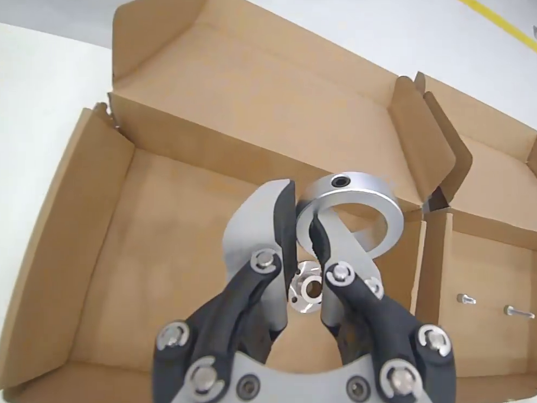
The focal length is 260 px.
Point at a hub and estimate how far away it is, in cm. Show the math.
Position in the image: (303, 290)
Endpoints: (305, 261), (305, 313)
Size in the image = 313 - 261 = 52 px
Real size: about 5.6 cm
Distance from the camera = focal length * real size / size in the image = 260 * 5.6 / 52 = 28.0 cm
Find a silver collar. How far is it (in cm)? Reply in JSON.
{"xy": [393, 215], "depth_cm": 12.3}
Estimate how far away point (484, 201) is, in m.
0.33
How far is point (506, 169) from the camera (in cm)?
43.6
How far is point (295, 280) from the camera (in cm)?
27.7
